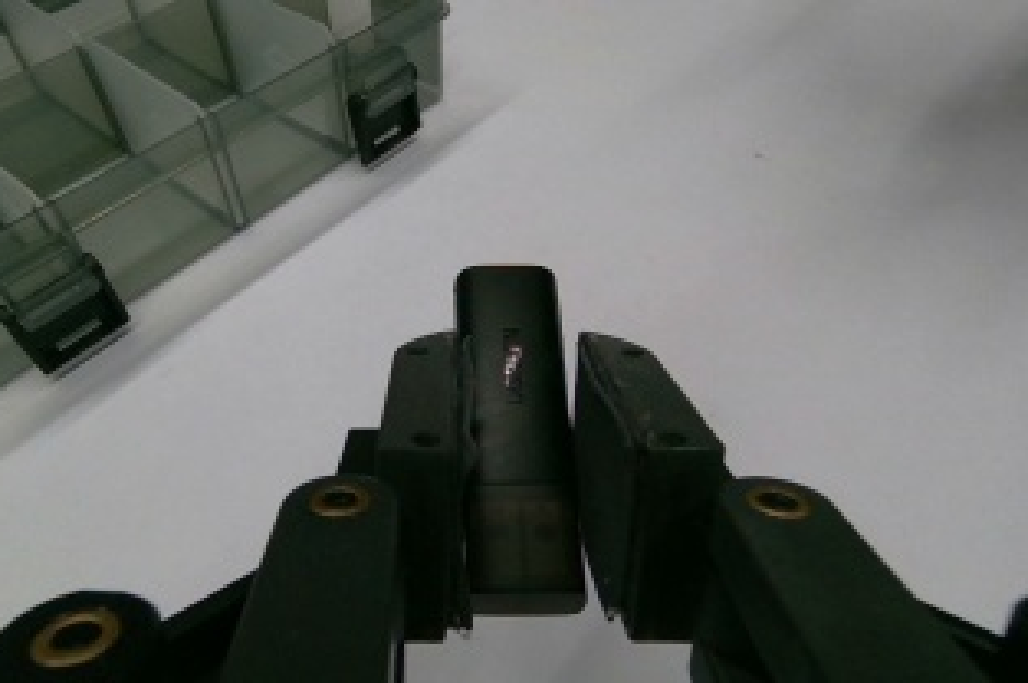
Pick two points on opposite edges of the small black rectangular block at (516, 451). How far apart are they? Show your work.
True size: about 5.1 cm
Endpoints: (503, 268), (528, 615)
Size in pixels = sqrt((528 - 503)^2 + (615 - 268)^2) = 348 px
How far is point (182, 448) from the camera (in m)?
0.178
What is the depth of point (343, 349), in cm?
19.5
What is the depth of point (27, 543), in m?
0.163
